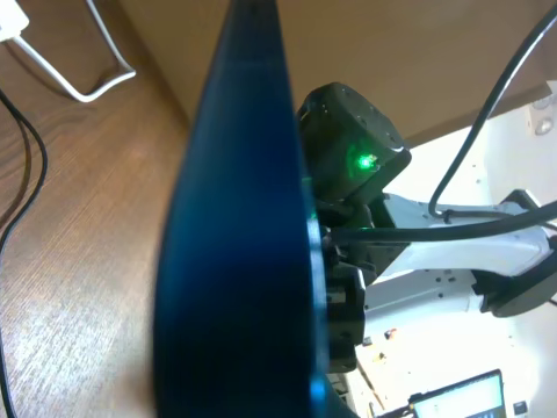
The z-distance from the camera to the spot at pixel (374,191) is 24.8 cm.
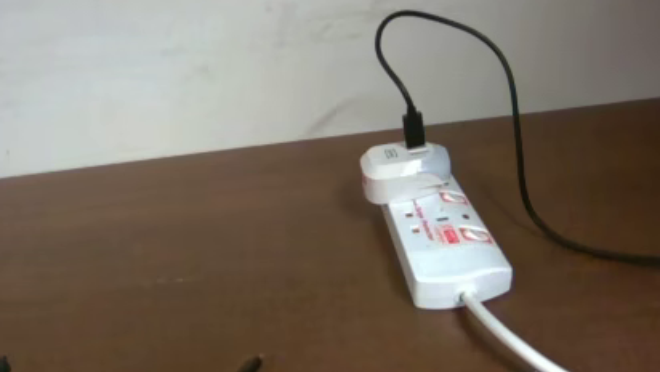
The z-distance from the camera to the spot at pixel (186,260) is 43.0 cm.
